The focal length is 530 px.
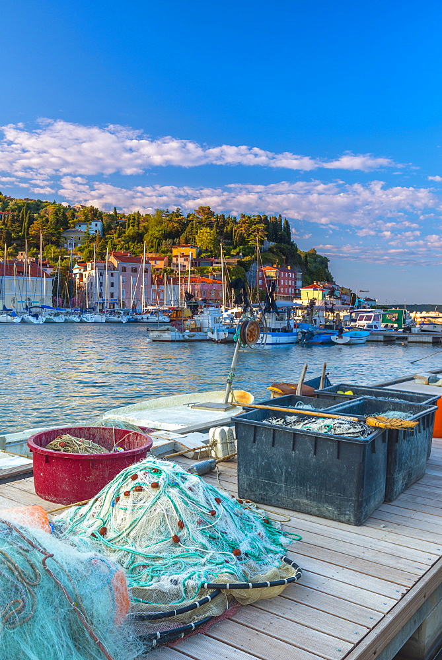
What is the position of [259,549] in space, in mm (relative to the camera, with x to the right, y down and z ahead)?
(266, 1525, 3648)

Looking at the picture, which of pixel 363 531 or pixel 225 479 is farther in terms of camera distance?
pixel 225 479

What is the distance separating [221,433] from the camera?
21.4 ft

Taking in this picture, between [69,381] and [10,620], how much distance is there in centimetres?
2843

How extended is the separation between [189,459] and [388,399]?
8.52 ft

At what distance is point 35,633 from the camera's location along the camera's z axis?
2201 mm

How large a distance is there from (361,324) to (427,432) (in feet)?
247

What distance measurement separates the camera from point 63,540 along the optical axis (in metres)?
3.33

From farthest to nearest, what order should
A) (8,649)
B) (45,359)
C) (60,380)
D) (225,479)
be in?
1. (45,359)
2. (60,380)
3. (225,479)
4. (8,649)

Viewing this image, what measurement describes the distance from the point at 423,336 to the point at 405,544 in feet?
232

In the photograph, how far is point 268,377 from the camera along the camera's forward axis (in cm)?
3306

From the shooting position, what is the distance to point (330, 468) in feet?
15.0

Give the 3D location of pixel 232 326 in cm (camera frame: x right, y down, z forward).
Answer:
(141, -43, 6247)

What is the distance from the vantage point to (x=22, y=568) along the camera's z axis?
2305 mm

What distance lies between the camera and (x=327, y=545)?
4137 millimetres

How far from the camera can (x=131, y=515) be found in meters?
3.54

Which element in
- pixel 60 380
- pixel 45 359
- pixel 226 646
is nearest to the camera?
pixel 226 646

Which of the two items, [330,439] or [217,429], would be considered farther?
[217,429]

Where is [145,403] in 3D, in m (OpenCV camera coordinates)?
(-1.83, 1.77, 12.66)

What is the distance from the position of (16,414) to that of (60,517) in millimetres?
17357

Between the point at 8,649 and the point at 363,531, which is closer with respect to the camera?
the point at 8,649

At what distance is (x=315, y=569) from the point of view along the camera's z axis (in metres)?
3.73

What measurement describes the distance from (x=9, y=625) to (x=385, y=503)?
3.92 m
